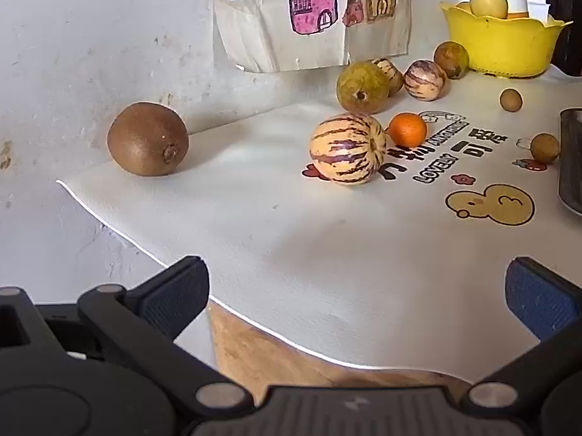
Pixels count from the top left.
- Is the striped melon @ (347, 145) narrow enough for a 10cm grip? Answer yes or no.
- yes
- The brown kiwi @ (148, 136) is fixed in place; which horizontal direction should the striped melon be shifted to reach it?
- left
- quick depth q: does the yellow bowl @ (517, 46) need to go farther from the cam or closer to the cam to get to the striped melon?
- closer
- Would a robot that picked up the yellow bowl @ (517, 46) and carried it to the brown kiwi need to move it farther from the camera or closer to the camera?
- closer
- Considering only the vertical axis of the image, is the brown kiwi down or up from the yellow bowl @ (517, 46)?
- down
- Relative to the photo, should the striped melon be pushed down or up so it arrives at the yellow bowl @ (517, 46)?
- up
